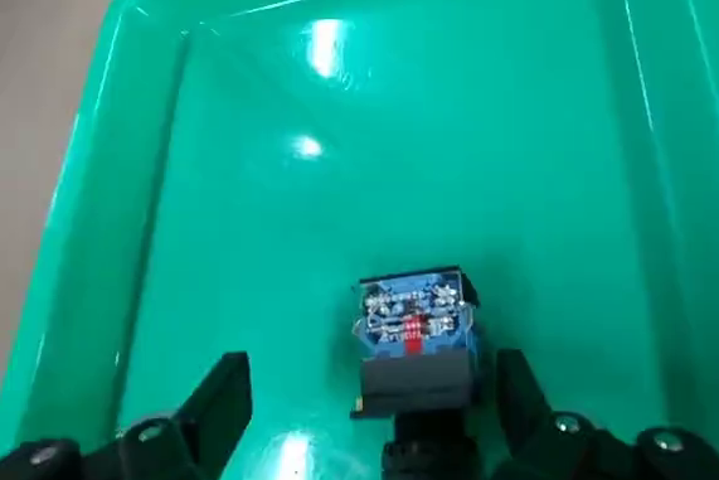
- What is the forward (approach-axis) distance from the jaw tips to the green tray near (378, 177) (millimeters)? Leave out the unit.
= 47
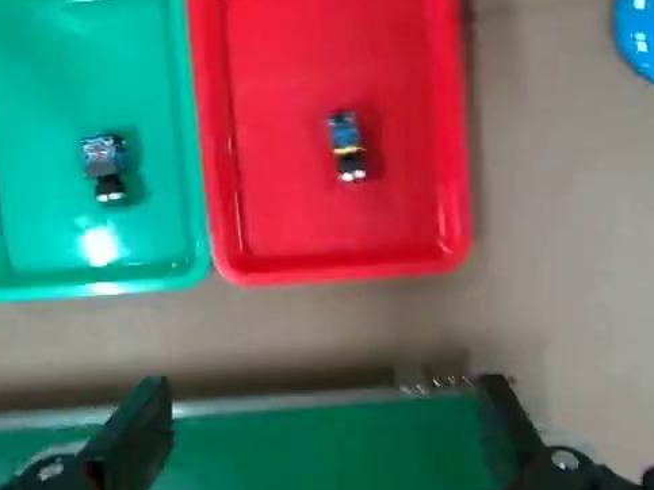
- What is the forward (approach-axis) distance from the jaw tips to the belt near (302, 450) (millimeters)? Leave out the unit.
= 327
